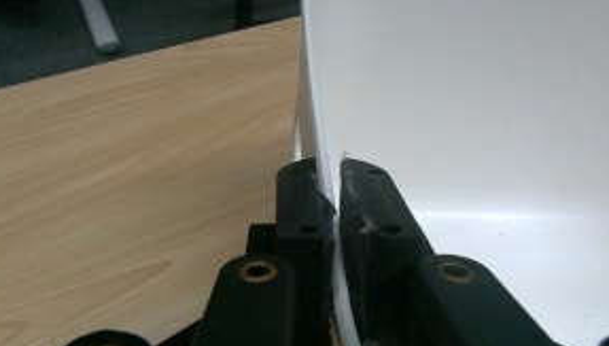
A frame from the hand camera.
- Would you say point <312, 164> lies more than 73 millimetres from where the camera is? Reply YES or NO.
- YES.
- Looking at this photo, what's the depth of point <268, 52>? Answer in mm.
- Its depth is about 387 millimetres.
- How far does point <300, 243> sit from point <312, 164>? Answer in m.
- I'd say 0.036 metres.
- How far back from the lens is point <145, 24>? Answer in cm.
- Estimated at 152.9 centimetres.
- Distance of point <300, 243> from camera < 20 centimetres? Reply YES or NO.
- YES.
